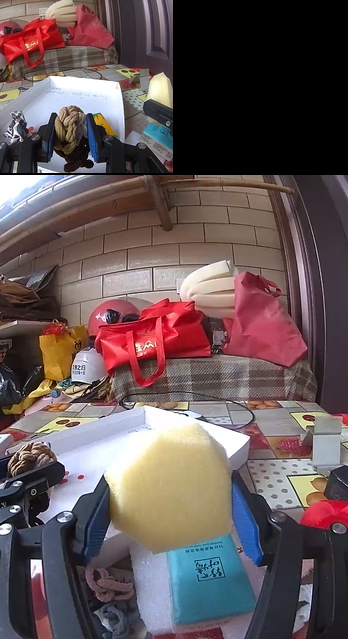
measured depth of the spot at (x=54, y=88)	39cm
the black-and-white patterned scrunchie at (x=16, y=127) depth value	14cm
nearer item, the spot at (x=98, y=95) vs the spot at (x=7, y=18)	the spot at (x=98, y=95)
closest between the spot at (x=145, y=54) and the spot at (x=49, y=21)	the spot at (x=49, y=21)
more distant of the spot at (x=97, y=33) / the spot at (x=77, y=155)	the spot at (x=97, y=33)
